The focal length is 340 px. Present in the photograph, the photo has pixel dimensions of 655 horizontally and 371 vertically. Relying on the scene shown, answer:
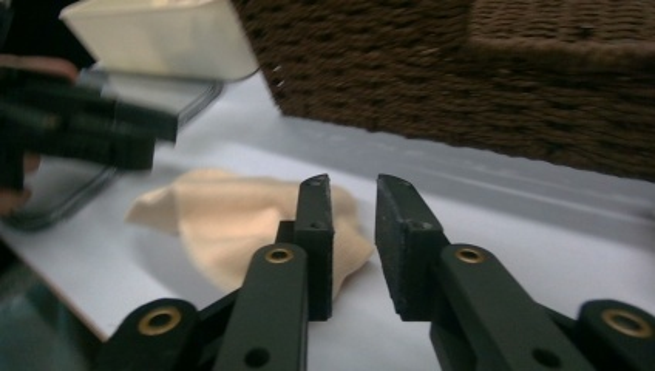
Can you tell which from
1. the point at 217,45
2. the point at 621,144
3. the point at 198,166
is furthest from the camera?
the point at 217,45

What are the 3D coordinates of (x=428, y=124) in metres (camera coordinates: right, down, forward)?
(0.060, -0.036, 0.194)

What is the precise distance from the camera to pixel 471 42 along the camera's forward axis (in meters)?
0.15

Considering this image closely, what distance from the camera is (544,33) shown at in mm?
254

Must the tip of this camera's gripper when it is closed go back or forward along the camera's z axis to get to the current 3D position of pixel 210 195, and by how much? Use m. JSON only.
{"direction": "forward", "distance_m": 0.030}

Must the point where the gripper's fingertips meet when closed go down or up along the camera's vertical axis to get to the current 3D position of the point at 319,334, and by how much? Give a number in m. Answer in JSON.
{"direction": "down", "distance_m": 0.053}

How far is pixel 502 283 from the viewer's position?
0.06 m

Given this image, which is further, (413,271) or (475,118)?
(475,118)

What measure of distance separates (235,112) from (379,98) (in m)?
0.14

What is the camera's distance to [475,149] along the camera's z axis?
191 mm

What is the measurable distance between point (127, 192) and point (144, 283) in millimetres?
91

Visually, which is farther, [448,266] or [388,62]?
[388,62]

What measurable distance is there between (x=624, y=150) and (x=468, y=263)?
0.443 feet

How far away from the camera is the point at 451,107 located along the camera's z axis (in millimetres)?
180

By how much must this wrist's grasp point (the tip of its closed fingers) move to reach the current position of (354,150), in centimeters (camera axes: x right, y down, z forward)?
(1.0, -3.1, 10.4)

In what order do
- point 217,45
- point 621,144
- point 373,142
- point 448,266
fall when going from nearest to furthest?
point 448,266, point 621,144, point 373,142, point 217,45

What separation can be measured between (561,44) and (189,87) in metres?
0.32

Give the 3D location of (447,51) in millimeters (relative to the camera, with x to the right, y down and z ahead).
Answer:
(59, -65, 162)

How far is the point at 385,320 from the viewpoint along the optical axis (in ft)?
0.45

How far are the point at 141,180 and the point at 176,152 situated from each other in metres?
0.03

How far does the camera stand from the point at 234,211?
0.14 meters

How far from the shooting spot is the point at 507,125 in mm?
169

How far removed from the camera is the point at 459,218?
0.530ft

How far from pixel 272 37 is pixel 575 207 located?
0.19 m

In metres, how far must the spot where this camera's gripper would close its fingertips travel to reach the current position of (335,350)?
0.06

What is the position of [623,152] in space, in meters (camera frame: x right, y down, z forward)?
(0.132, -0.015, 0.147)

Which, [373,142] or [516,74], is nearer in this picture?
[516,74]
